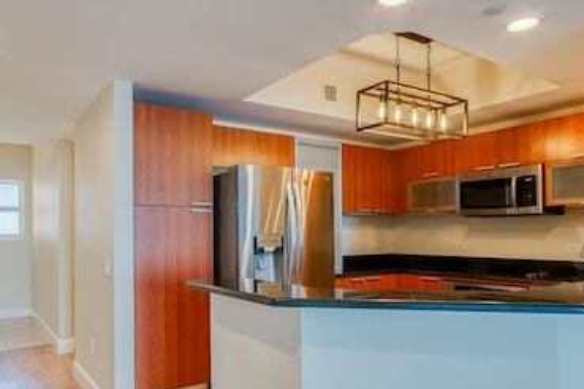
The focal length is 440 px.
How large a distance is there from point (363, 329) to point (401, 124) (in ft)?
5.81

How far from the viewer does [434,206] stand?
16.3 ft

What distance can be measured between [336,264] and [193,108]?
2.18 m

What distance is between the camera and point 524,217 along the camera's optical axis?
4507 mm

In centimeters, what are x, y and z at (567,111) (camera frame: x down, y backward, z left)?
(-72, -425, -242)

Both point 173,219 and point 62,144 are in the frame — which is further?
point 62,144

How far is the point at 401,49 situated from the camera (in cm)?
390

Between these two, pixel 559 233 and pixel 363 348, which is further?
pixel 559 233

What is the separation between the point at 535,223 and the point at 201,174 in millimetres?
3163

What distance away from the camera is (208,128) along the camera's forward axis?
3.59m

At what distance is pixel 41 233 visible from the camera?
18.7 ft

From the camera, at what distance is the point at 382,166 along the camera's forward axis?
5.30 meters

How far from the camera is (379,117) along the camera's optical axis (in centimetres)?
304

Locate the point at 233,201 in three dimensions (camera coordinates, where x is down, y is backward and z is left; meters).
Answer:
(0.06, -3.47, 0.47)

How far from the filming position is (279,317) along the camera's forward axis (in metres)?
1.69

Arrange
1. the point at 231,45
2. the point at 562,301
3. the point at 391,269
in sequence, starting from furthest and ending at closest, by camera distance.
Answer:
the point at 391,269 > the point at 231,45 > the point at 562,301

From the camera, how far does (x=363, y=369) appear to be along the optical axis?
1570mm

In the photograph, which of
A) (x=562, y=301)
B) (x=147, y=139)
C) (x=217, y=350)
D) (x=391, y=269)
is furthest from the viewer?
(x=391, y=269)

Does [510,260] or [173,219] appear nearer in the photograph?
[173,219]

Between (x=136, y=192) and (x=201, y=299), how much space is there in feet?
3.25

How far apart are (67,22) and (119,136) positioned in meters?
1.00

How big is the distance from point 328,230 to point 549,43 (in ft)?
6.80

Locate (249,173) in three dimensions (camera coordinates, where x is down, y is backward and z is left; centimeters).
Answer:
(-16, -346, 35)
